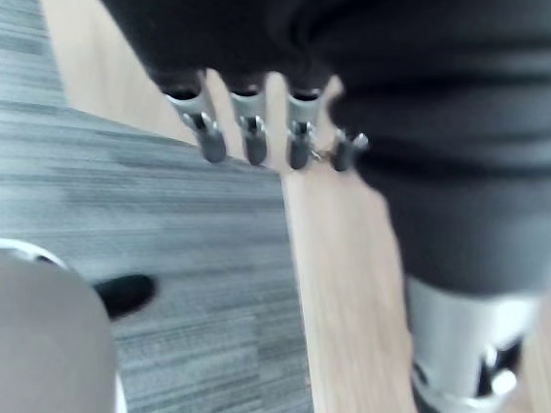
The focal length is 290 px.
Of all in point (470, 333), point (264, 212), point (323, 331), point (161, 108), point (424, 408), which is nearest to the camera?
point (470, 333)

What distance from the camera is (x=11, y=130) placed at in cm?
50.9

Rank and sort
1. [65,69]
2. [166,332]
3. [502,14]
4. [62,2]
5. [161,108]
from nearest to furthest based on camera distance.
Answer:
1. [502,14]
2. [62,2]
3. [65,69]
4. [161,108]
5. [166,332]

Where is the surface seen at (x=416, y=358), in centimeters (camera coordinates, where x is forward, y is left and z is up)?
(11.9, -6.0, -6.4)

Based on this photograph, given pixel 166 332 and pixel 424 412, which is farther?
pixel 166 332

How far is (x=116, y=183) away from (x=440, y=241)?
0.590 meters

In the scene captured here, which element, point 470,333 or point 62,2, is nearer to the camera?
point 470,333

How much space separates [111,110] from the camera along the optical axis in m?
0.489

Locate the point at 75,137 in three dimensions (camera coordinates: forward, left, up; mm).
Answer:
(546, 355, 122)

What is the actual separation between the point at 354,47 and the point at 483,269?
0.060 meters

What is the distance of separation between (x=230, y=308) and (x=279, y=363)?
6.39 inches

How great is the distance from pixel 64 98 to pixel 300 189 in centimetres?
47.6

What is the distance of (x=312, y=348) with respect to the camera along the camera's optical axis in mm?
620

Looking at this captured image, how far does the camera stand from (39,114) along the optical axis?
0.533 m

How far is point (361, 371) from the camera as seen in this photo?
609mm

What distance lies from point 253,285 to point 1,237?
421 mm

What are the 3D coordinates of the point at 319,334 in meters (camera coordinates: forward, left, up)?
(0.597, -0.092, -0.269)

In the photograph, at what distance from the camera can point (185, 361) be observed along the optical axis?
527 millimetres

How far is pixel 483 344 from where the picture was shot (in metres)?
0.090

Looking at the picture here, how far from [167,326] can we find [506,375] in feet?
1.750

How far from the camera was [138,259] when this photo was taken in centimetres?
53.7

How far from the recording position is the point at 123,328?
1.642 feet

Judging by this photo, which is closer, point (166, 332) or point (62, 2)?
point (62, 2)
